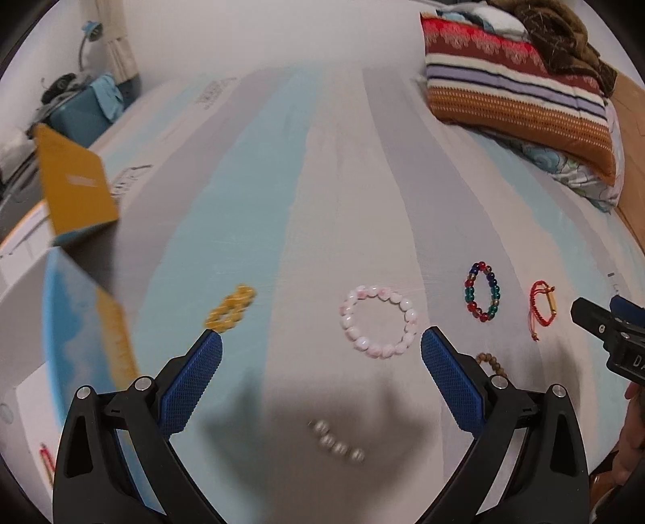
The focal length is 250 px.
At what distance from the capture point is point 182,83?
71.5 centimetres

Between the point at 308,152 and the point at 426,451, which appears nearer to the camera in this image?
the point at 426,451

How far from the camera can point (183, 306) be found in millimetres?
220

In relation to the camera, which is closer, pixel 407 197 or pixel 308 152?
pixel 407 197

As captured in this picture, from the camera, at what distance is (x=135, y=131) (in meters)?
0.55

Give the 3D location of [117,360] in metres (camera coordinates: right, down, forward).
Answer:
(-0.181, 0.085, 0.154)

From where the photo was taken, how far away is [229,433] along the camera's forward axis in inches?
6.17

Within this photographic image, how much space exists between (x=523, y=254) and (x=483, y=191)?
0.478ft

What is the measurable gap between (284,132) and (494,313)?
0.49 m

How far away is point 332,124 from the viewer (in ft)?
1.60

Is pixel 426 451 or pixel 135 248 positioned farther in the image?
pixel 135 248

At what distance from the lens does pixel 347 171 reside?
370 millimetres

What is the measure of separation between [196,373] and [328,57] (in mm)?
1111

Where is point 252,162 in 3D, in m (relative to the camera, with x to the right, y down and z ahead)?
(-0.116, -0.173, 0.384)

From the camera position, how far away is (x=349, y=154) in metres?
0.41

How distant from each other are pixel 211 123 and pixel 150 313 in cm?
52.9

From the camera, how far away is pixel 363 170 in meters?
0.37
